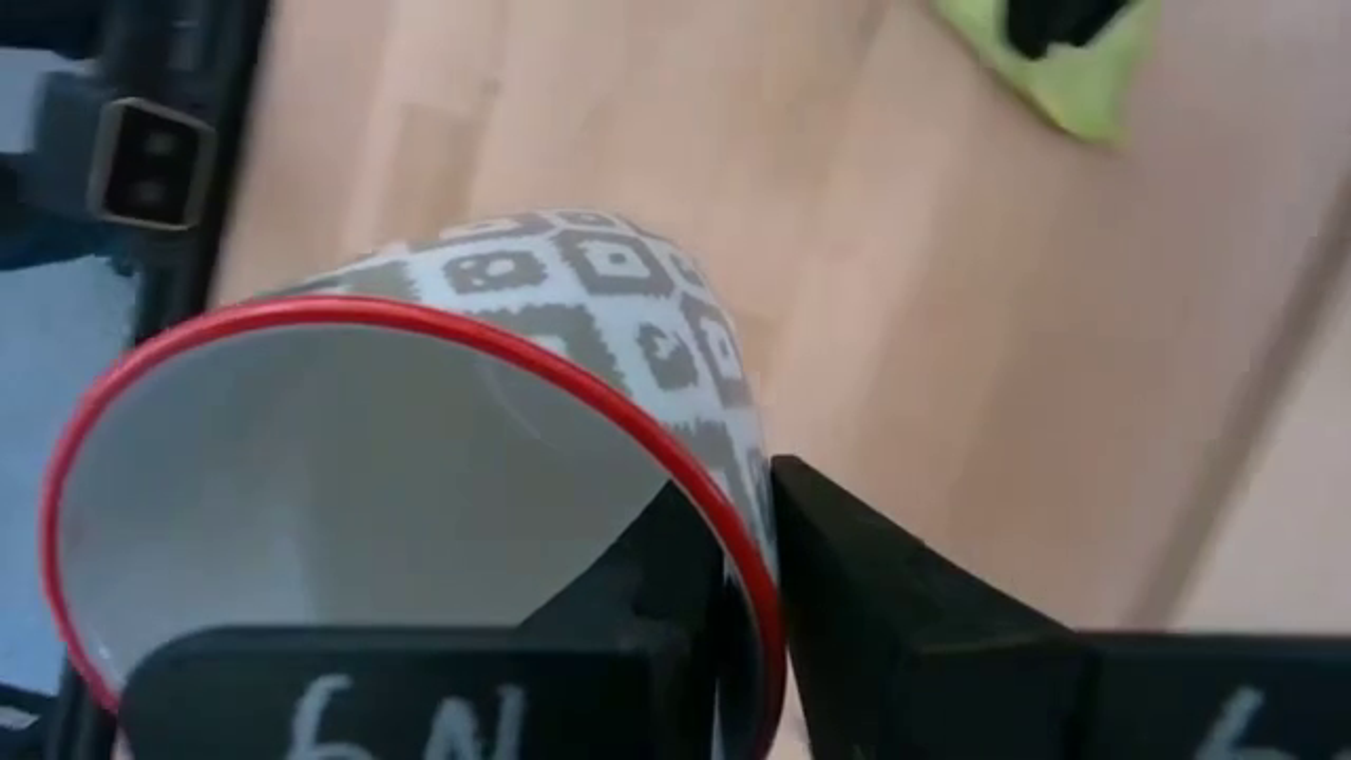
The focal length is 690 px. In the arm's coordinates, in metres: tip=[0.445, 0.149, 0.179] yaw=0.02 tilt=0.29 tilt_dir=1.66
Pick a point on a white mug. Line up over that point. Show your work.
White mug: pixel (372, 452)
Spot straight below the gripper: (738, 495)
Offset right in the image ≈ -0.060 m
Offset up in the image ≈ 0.005 m
Image right, in the arm's axes = (cos(yaw), sin(yaw)) = (cos(0.02), sin(0.02)) = (1.000, 0.020)
Image up, in the arm's axes = (-sin(yaw), cos(yaw)) = (-0.020, 1.000)
Move = offset right × image right + offset up × image up = -0.060 × (1.000, 0.020) + 0.005 × (-0.020, 1.000) = (-0.060, 0.004) m
New position = tip + move = (0.445, 0.149) + (-0.060, 0.004) = (0.385, 0.153) m
Length of the move = √((-0.060)² + 0.004²) = 0.060 m
Lined up before the move (within 0.02 m)? 0.060 ≥ 0.02, so no
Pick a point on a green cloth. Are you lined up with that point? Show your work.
Green cloth: pixel (1071, 83)
Spot straight below the gripper: (738, 495)
Offset right in the image ≈ 0.146 m
Offset up in the image ≈ 0.126 m
Image right, in the arm's axes = (cos(yaw), sin(yaw)) = (cos(0.02), sin(0.02)) = (1.000, 0.020)
Image up, in the arm's axes = (-sin(yaw), cos(yaw)) = (-0.020, 1.000)
Move = offset right × image right + offset up × image up = 0.146 × (1.000, 0.020) + 0.126 × (-0.020, 1.000) = (0.143, 0.129) m
New position = tip + move = (0.445, 0.149) + (0.143, 0.129) = (0.588, 0.278) m
Length of the move = √(0.143² + 0.129²) = 0.193 m
Lined up (within 0.02 m)? 0.193 ≥ 0.02, so no
